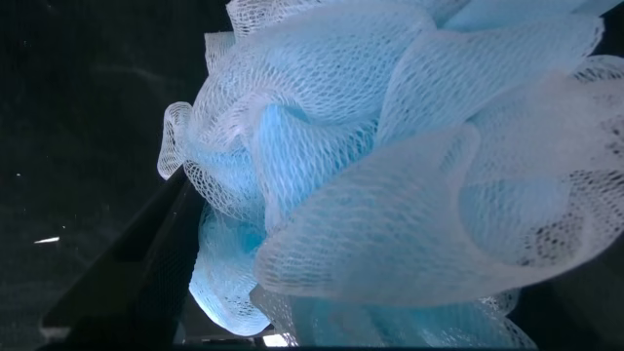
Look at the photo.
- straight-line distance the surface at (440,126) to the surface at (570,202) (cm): 3.5
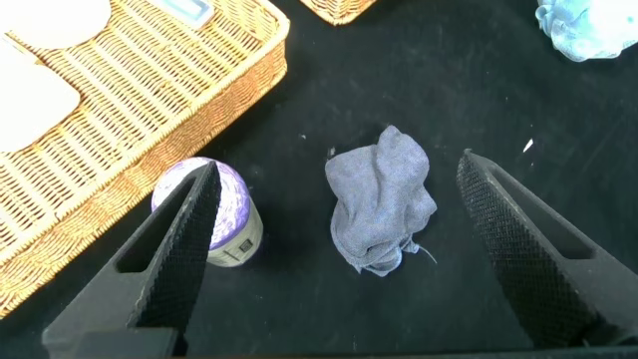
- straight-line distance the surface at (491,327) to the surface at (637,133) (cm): 31.6
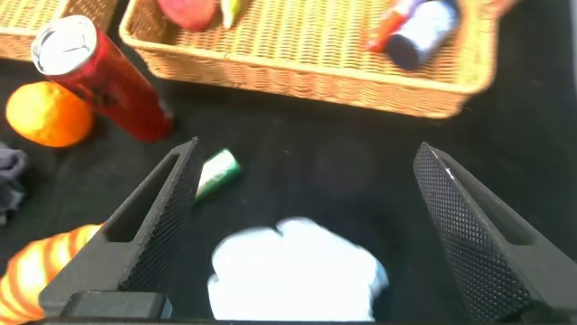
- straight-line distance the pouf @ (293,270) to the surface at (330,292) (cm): 3.3
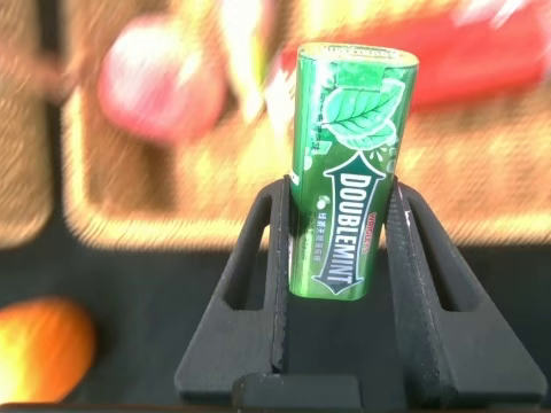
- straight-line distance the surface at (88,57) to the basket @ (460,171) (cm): 24.7
